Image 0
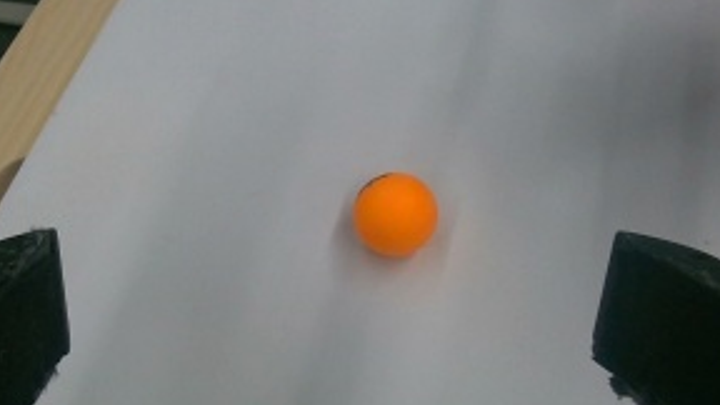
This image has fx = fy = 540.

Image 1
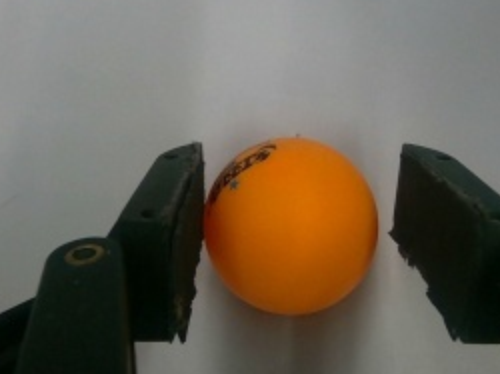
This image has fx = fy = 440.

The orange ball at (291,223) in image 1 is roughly 3.3 cm across.
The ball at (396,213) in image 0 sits 24.7 cm from the camera.
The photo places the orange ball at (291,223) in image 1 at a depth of 7.4 cm.
